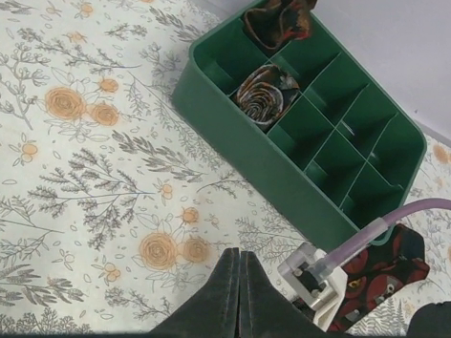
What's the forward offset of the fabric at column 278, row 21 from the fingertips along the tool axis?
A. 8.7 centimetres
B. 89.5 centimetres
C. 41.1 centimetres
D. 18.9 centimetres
C.
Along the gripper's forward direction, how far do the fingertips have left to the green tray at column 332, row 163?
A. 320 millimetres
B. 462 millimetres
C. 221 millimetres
A.
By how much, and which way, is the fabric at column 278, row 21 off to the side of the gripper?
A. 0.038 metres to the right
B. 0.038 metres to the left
A.
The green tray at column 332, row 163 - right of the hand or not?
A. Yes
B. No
A.
